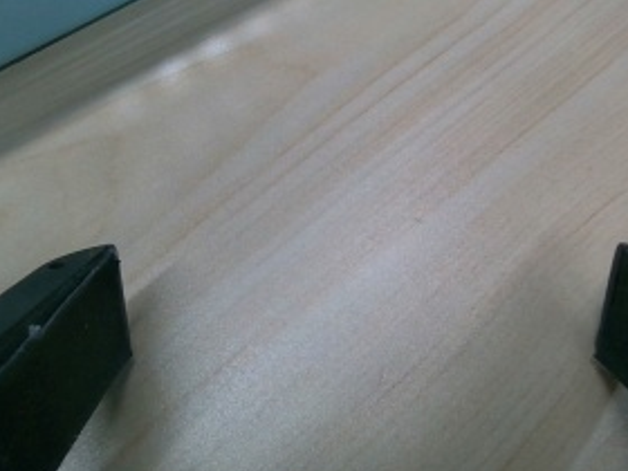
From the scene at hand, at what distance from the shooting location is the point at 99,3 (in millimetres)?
132

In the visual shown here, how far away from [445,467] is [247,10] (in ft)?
0.415

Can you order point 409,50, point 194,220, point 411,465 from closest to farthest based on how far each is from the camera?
point 411,465, point 194,220, point 409,50

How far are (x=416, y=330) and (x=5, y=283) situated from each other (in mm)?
86

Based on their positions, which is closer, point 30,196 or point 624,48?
point 30,196

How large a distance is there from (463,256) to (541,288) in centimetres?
1.7

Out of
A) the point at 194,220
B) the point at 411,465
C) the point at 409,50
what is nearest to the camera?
the point at 411,465

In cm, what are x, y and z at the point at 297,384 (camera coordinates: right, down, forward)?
(-0.3, 2.9, 9.4)

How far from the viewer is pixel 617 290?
3.20 inches

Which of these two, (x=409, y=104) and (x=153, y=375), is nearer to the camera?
(x=153, y=375)

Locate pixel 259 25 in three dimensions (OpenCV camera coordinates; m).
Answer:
(-0.016, -0.059, 0.137)

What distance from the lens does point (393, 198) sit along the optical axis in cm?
11.2

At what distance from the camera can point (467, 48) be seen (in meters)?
0.134

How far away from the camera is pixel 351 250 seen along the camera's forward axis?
107 millimetres

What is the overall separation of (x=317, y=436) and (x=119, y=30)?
0.389 feet

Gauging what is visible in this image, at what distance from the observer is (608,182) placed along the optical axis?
0.115 metres

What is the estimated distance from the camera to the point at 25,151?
4.62 inches

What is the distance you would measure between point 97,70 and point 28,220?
0.150 ft

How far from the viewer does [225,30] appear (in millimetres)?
136

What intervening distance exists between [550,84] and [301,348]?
96 millimetres

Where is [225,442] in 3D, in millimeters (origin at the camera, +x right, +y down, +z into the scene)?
(-16, 38, 90)

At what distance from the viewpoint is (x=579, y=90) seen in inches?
5.02
